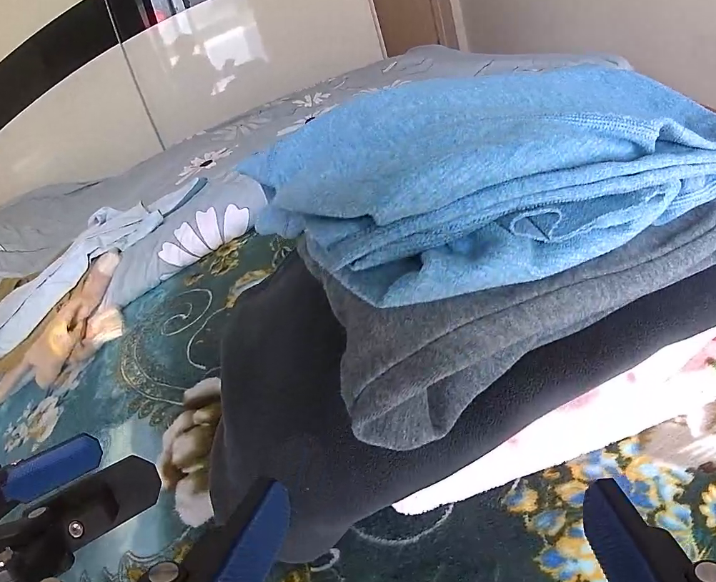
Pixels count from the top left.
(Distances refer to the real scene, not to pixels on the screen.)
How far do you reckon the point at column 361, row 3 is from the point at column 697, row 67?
Roughly 4.9 feet in a straight line.
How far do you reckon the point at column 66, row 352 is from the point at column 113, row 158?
Roughly 4.9 feet in a straight line.
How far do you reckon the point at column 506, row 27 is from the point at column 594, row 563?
Roughly 10.4 feet in a straight line.
